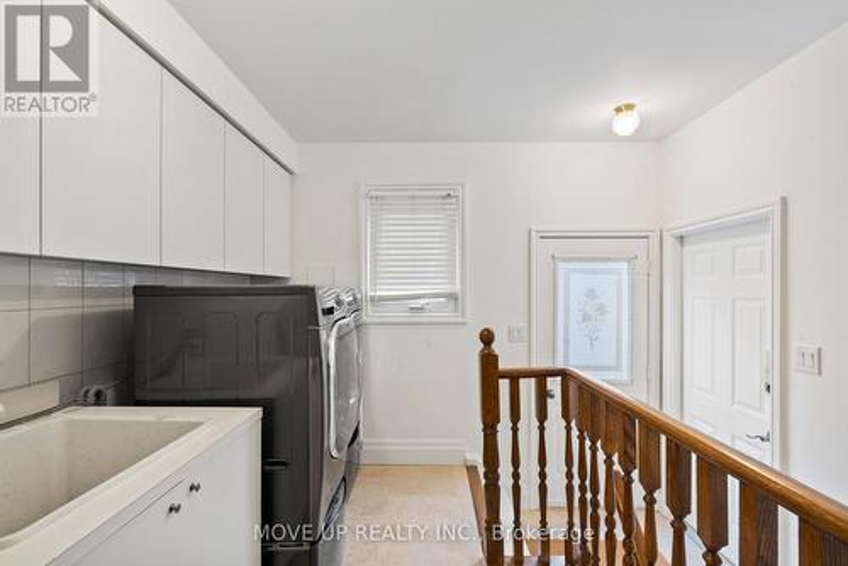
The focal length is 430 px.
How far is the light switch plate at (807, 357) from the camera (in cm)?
177.5
